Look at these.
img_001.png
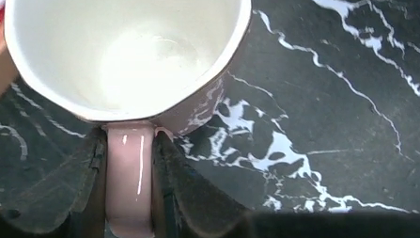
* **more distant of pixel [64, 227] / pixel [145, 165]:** pixel [145, 165]
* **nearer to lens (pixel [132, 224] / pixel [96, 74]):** pixel [132, 224]
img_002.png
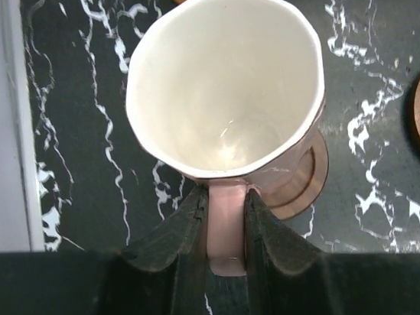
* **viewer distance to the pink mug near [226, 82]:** 172 mm
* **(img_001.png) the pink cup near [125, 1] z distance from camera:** 165 mm
